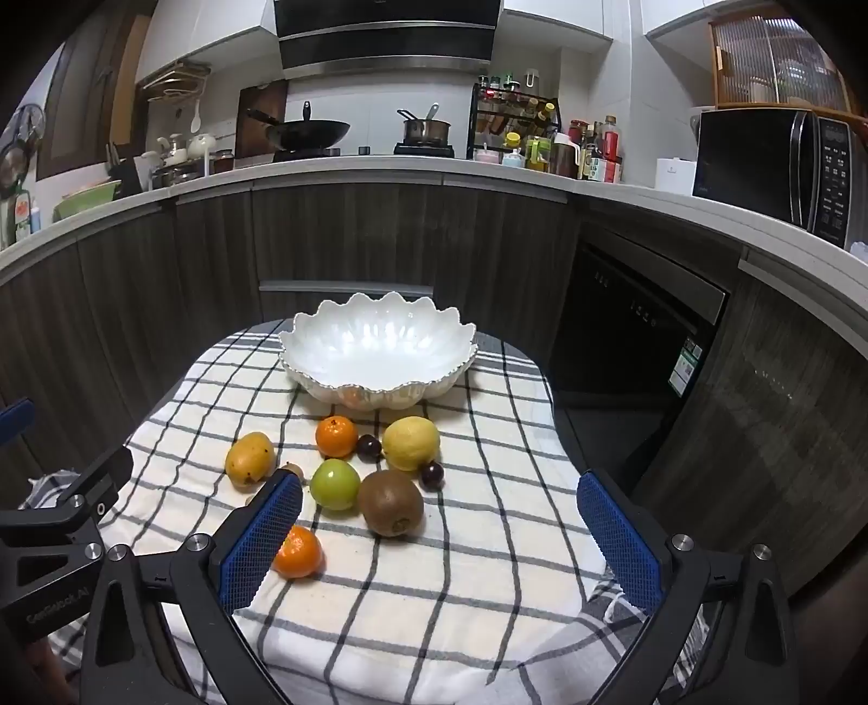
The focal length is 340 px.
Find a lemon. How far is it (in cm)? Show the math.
Pixel: (412, 443)
Edges: (387, 463), (435, 425)
Apparent size = sqrt((435 - 387)**2 + (463 - 425)**2) = 61 px
True size ~ 6.3 cm
Distance = focal length * true size / apparent size = 340 * 6.3 / 61 = 35.1 cm
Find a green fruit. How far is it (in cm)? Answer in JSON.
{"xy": [336, 483], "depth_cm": 27.5}
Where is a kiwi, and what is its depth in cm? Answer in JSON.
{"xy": [390, 502], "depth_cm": 25.9}
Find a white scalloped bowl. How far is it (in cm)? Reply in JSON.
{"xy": [379, 353], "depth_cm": 54.4}
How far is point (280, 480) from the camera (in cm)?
9.3
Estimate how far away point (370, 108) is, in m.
1.097
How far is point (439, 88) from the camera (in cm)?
104.3
